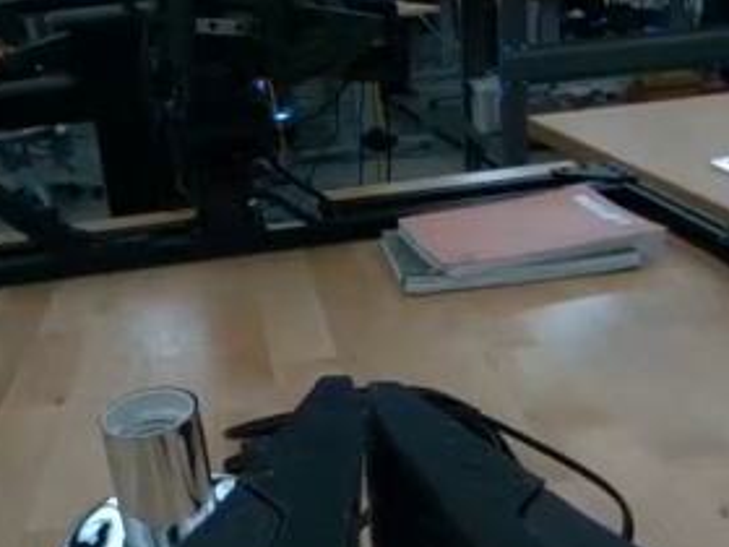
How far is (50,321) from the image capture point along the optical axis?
0.64m

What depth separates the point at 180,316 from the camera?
0.63 metres

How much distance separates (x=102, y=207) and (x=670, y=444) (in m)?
0.85

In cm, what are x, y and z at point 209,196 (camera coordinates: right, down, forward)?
(-13.7, -6.7, 73.4)

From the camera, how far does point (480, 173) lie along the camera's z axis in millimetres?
869

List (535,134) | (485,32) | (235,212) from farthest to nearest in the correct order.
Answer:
(485,32), (535,134), (235,212)

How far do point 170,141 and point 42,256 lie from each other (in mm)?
162

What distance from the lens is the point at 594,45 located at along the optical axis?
8.483ft

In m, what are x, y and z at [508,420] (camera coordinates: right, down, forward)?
(0.076, 0.078, 0.465)

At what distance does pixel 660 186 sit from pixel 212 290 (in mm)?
443

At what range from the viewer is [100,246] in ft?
2.41

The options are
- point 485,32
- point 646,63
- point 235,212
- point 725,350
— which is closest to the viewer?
point 725,350

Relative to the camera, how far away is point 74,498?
41.7cm

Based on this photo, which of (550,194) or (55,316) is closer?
(55,316)

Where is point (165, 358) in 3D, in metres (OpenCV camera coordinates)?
(-0.135, 0.057, 0.562)

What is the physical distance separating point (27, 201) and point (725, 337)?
0.56 meters

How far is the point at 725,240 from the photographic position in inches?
25.35

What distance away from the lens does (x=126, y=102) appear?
1011 millimetres

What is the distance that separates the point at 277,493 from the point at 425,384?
439 millimetres

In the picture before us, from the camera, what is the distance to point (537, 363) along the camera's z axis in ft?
1.72

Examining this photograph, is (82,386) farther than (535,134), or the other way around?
(535,134)

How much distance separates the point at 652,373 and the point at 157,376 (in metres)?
0.30

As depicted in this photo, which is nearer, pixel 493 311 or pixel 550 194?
pixel 493 311
